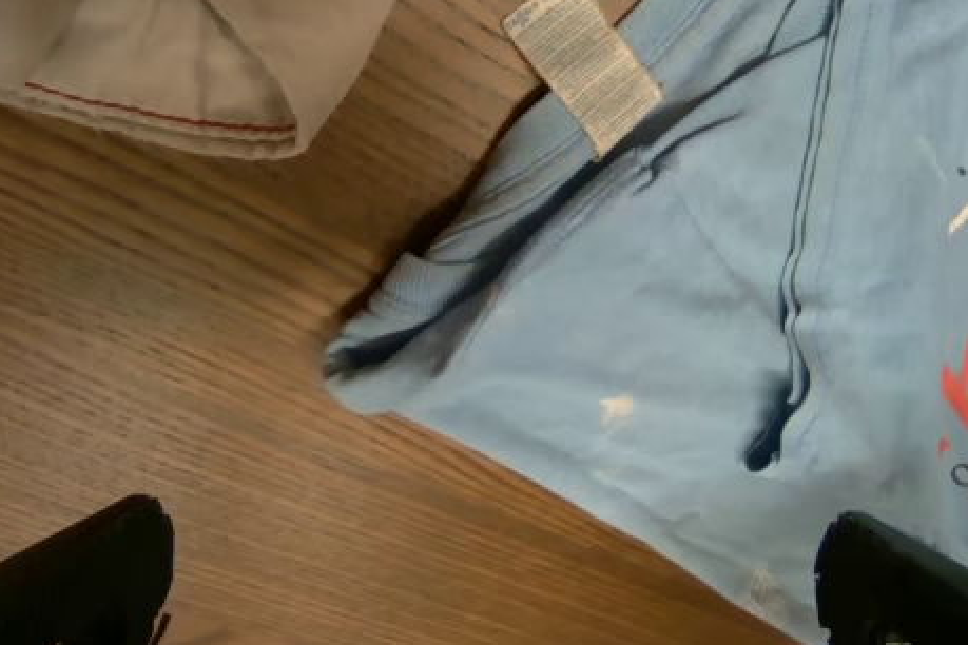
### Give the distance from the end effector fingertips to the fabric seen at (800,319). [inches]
7.5 inches.

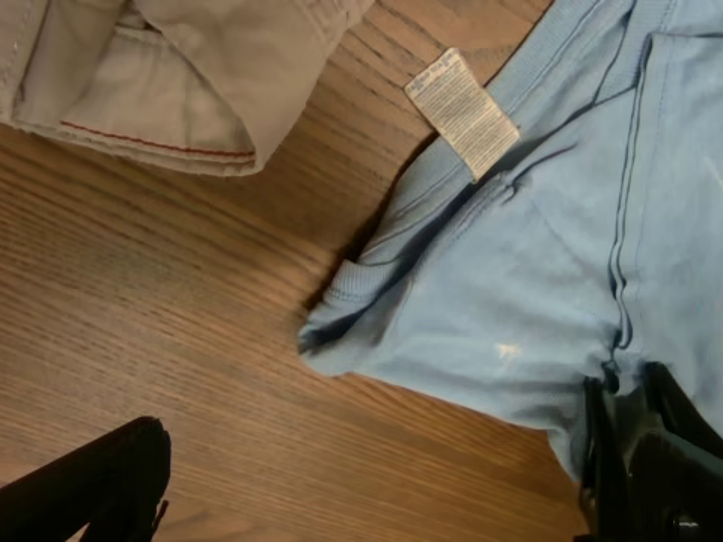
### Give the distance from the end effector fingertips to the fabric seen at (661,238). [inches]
8.0 inches.

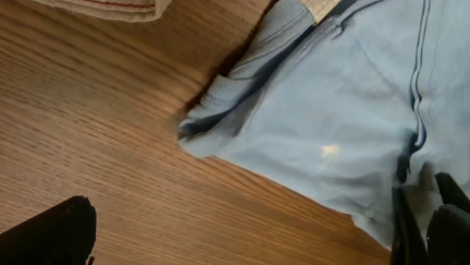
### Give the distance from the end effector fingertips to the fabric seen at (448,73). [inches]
8.0 inches.

